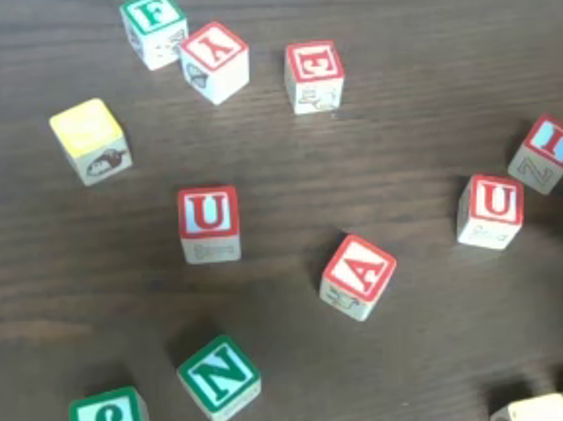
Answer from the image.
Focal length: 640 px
[request] To move the view from the yellow-topped block seen at 87,128 over to the green block seen at 218,374, should the frame pan left or right?
[A] right
[B] left
[reply] [A]
[request] To tow the yellow-topped block seen at 87,128 further from the centre of the photo, which side of it should the rope be tied to, right or left?
[A] right
[B] left
[reply] [B]
